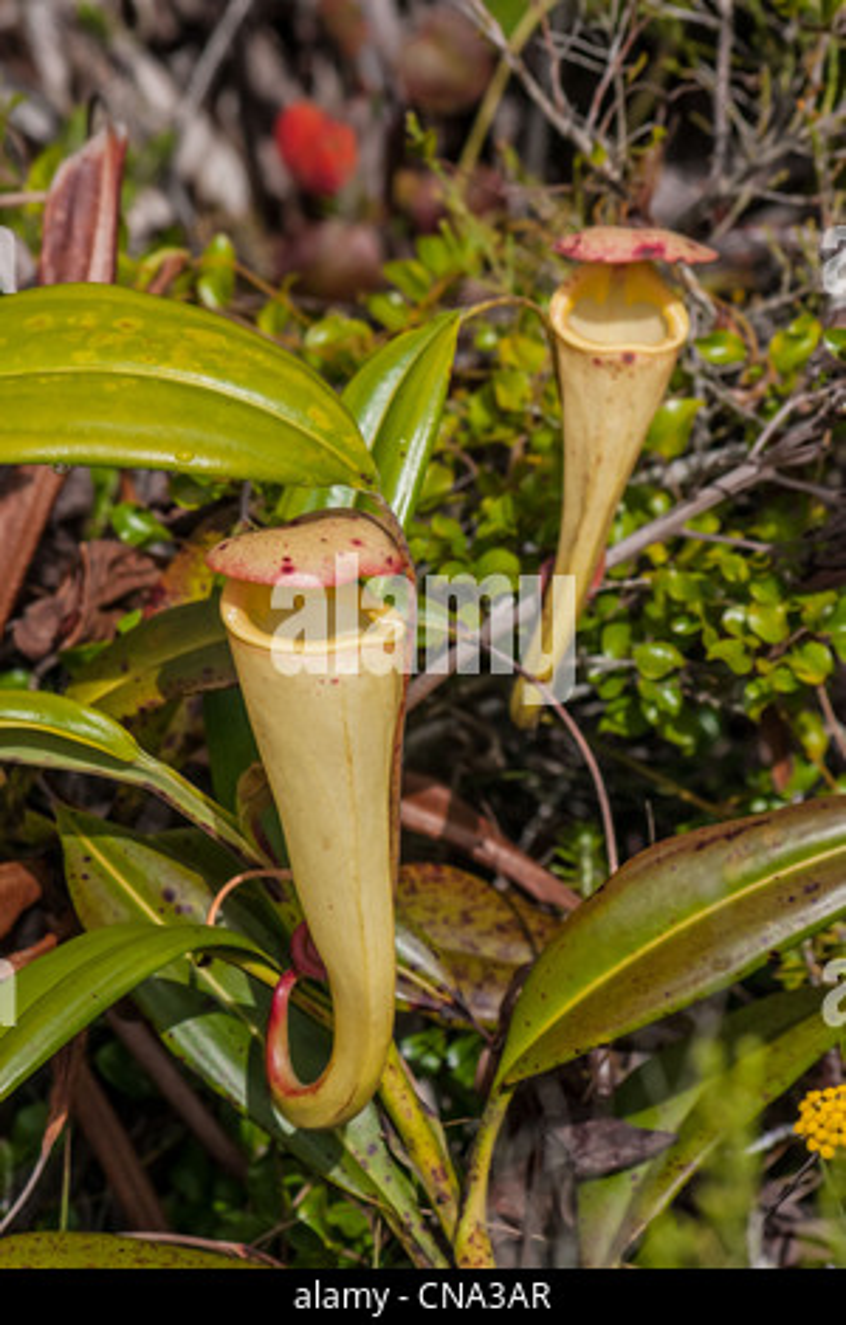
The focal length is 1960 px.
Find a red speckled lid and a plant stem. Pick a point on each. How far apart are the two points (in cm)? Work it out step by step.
Red speckled lid: at (311, 551), depth: about 43.4 cm
Plant stem: at (421, 1140), depth: about 52.8 cm
Difference across the image: about 15.6 cm
Depth difference = 52.8 - 43.4 = 9.4 cm
Distance = sqrt(difference across the image^2 + depth difference^2) = sqrt(15.6^2 + 9.4^2) = 18.2 cm
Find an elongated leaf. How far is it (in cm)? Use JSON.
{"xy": [224, 999], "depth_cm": 53.7}
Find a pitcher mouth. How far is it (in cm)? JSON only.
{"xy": [311, 618], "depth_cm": 45.0}
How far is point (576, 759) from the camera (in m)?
0.689
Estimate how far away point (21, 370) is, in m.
0.464
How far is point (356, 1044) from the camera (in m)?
0.484
